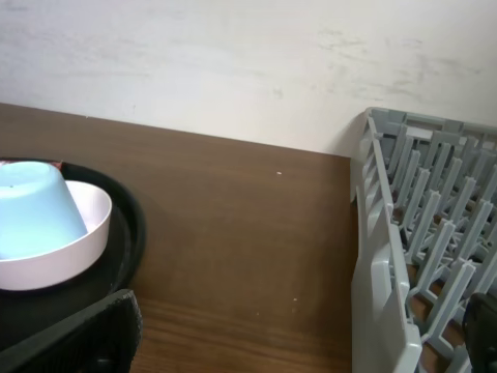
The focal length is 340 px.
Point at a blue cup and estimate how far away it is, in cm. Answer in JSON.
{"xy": [32, 223], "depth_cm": 25.9}
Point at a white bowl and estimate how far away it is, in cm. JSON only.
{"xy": [32, 273], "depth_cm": 26.2}
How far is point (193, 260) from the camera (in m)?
0.345
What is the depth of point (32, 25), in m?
0.563
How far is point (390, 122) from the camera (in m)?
0.545
